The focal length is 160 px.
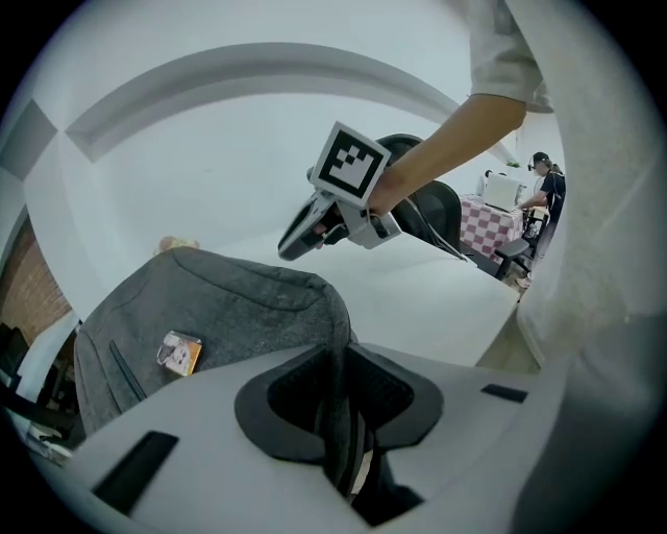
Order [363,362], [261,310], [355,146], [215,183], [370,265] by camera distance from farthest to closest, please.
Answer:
1. [215,183]
2. [370,265]
3. [261,310]
4. [355,146]
5. [363,362]

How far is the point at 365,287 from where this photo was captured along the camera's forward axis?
0.260 meters

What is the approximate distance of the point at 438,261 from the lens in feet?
0.992

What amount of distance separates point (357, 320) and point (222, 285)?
0.597 ft

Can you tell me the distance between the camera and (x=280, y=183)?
0.622m

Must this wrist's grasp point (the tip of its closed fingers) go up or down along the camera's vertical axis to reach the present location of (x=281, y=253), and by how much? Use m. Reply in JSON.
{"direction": "up", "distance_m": 0.073}

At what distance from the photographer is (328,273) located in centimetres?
29.9

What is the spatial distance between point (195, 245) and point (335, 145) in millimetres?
527

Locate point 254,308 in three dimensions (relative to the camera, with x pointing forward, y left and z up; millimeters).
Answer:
(155, 85, -44)

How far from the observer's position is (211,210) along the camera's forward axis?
1.772ft

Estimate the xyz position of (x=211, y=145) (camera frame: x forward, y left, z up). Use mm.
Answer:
(423, 480, 474)

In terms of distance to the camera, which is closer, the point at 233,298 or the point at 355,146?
the point at 355,146

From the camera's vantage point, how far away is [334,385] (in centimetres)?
9.3

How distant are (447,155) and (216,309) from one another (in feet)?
1.123

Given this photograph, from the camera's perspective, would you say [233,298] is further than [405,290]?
No

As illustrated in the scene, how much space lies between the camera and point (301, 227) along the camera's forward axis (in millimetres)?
199

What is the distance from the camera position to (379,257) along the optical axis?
0.338m

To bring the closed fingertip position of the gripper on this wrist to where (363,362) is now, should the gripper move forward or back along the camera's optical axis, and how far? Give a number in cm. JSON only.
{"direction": "back", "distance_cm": 3.0}

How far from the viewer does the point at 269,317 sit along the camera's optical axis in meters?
0.149

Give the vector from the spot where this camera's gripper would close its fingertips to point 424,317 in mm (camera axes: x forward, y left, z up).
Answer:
(84, -116, -16)

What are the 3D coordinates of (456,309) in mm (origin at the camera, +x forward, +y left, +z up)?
(196, -183, -63)

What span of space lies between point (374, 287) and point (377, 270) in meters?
0.050

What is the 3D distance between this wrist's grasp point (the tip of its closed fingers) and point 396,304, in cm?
13.9

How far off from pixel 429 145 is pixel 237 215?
710 mm

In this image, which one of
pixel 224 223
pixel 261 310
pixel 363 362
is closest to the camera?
pixel 363 362

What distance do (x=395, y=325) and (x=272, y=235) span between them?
1.601 feet
